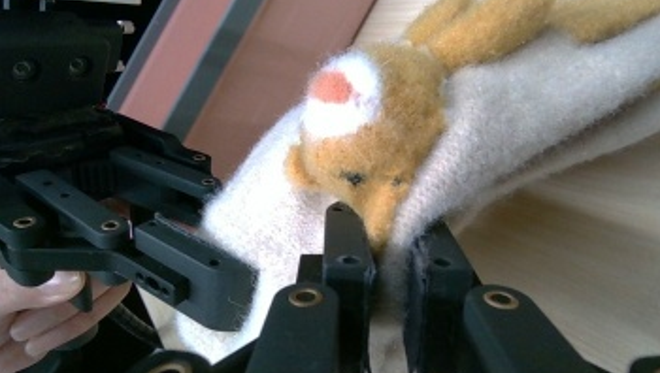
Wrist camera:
Tell me the distance from the viewpoint to the point at [408, 230]. I need it in millimetres. Leave out the unit.
=> 88
Depth estimate for the point at [70, 63], please. I need it in millimetres. Leave out the unit.
=> 166
Depth reading at the point at [474, 243] (millimetres)? Leave out the unit.
=> 172
Tell me the distance from the camera to the point at [161, 51]. I need it in millimetres. Leave out the unit.
=> 397
please estimate depth for the point at [317, 166]
I need it in millimetres. Leave out the unit.
=> 102
